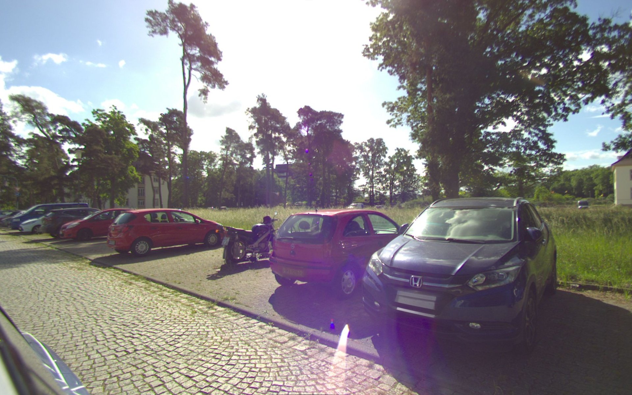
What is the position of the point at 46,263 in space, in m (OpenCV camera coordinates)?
(-8.01, 1.97, 9.95)

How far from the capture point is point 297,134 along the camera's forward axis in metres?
62.9

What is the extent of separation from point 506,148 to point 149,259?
26.4 meters

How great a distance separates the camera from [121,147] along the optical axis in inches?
2303

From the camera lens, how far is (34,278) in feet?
24.0

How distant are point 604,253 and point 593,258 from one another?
48 cm

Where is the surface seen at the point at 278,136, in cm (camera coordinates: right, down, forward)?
(-577, -1040, 5884)

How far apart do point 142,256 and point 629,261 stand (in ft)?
38.9

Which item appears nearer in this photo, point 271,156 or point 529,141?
point 529,141

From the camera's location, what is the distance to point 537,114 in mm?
21525

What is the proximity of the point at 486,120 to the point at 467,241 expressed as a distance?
2506 cm

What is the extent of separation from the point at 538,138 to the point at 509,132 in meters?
2.14

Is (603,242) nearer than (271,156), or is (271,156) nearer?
(603,242)

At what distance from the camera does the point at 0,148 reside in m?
71.4

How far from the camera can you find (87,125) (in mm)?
57471

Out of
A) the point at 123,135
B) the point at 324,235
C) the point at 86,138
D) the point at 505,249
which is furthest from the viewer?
the point at 123,135

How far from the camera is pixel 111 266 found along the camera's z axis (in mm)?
9306

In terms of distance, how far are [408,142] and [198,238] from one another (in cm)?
2355

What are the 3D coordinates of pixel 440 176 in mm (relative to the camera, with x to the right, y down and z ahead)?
(8737, -1295, 22175)

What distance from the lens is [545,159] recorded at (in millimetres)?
25582

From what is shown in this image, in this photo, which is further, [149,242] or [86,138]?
[86,138]

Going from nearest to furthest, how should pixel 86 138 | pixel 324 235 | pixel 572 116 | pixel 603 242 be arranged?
pixel 324 235 → pixel 603 242 → pixel 572 116 → pixel 86 138

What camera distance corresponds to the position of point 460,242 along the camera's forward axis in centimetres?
394
